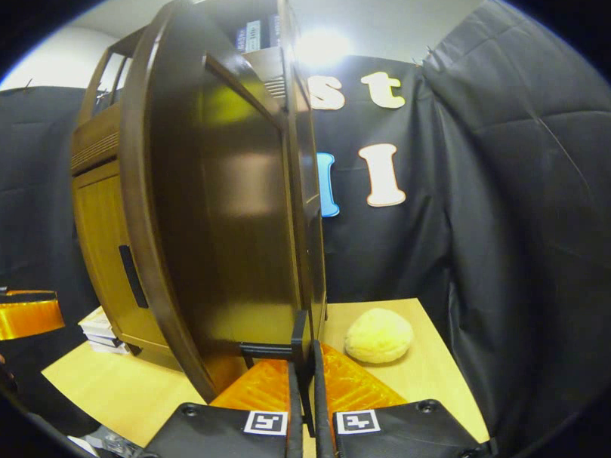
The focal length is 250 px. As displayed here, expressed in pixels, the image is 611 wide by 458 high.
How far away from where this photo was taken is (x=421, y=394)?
34.4 centimetres

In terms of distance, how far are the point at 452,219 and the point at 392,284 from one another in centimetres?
41.9

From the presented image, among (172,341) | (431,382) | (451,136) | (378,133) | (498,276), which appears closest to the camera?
(172,341)

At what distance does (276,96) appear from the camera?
28.6cm

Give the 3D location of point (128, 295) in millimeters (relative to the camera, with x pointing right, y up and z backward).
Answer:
(-382, -156, -401)

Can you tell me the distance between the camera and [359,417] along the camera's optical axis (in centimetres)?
5.6

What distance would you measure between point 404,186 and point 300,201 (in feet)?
2.553

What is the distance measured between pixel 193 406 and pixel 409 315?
0.767m

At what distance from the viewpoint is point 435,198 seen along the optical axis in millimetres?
916

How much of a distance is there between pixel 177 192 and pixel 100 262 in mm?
516

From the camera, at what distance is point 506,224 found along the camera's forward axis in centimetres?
56.4

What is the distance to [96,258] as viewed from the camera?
390 mm

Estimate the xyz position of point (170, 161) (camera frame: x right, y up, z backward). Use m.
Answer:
(-0.054, 0.032, -0.083)

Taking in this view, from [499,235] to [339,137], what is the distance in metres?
0.757

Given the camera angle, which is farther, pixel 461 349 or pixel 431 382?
pixel 461 349

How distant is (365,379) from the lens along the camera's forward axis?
89mm

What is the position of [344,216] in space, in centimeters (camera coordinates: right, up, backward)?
(16.3, 6.1, -99.1)

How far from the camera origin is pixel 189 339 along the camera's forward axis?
0.280ft

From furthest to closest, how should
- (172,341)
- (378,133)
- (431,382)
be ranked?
(378,133) → (431,382) → (172,341)

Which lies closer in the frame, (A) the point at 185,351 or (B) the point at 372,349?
(A) the point at 185,351

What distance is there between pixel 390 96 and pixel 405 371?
1200 mm

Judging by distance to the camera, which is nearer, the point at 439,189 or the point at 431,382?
the point at 431,382

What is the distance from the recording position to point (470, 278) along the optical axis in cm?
70.4
